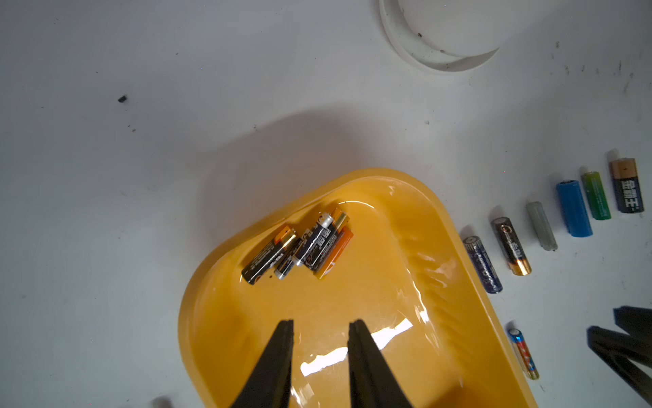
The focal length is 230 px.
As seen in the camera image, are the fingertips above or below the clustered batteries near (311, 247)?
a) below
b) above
a

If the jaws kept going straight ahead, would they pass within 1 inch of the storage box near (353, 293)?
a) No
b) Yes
a

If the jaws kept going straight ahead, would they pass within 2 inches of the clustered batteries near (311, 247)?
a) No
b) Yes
b

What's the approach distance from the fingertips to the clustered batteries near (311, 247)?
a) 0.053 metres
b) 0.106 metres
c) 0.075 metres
c

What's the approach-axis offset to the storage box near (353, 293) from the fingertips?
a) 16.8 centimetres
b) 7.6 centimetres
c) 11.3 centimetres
b

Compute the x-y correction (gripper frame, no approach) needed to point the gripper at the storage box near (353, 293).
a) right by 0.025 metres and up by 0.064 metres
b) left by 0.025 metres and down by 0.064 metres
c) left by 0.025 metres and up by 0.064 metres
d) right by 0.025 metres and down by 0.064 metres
d

